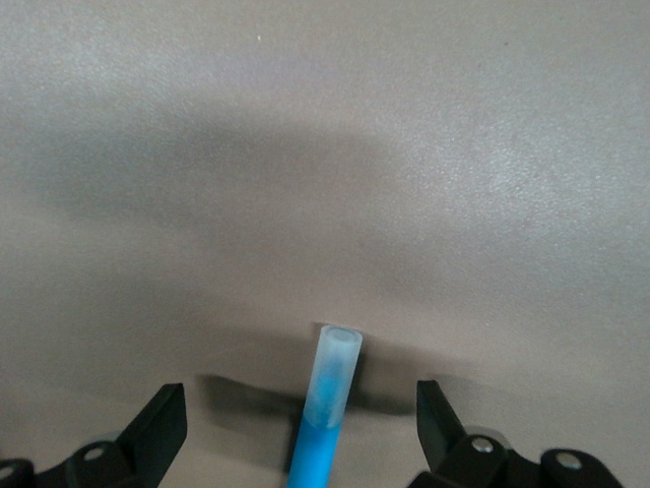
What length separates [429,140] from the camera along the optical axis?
0.437 feet

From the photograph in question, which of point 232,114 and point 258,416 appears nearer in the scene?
point 232,114

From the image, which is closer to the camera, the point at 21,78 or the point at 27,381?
the point at 21,78

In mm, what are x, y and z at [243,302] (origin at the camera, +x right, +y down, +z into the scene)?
(-31, 21, 147)

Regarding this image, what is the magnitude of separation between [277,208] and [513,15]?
99mm

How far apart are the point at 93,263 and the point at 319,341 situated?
89mm

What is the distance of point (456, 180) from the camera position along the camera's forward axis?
0.135 m

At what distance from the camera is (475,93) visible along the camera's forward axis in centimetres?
13.0

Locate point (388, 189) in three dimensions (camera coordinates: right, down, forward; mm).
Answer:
(21, -19, 137)

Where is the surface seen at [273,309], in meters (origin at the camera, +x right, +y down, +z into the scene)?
(-0.020, 0.024, 0.147)

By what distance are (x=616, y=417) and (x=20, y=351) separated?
23.5 centimetres

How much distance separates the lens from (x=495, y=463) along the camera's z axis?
96 mm

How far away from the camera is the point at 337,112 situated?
0.435 ft

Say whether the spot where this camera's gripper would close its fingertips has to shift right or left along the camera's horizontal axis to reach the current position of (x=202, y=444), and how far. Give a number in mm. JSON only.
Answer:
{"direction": "left", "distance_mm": 40}

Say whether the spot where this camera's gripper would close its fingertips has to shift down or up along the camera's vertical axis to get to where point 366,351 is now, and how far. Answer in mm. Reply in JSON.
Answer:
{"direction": "up", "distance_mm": 20}

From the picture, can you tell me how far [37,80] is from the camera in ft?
0.441

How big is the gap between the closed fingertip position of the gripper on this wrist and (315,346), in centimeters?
2.7

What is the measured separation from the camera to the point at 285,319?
0.485 feet

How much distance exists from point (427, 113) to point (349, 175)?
3.3 centimetres

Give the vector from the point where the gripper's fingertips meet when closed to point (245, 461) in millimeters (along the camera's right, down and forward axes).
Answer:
(-23, 29, -3)

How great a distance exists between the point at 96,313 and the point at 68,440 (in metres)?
0.059

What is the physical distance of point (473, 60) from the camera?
0.419ft

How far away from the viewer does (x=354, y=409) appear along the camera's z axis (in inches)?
6.06

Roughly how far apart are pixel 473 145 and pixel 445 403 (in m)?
0.086

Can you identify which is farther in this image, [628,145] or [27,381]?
[27,381]
